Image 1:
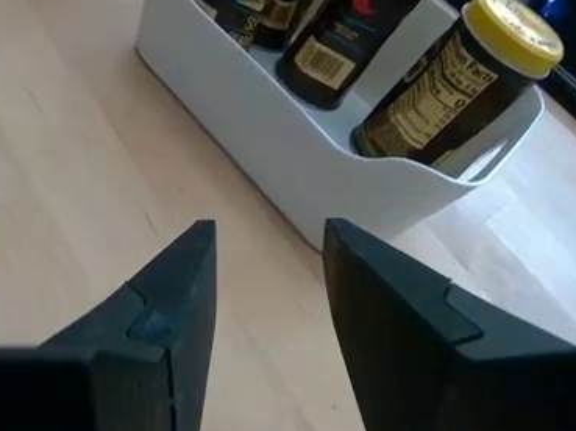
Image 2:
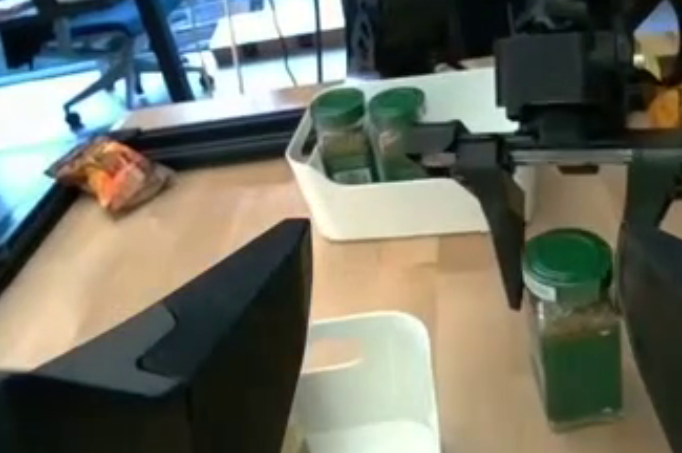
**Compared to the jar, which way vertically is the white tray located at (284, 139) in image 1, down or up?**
down

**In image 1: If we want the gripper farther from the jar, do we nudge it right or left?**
left

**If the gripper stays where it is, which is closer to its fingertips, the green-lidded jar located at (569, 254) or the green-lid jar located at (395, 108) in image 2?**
green-lidded jar

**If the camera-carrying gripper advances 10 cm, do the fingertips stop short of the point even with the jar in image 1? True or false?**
true

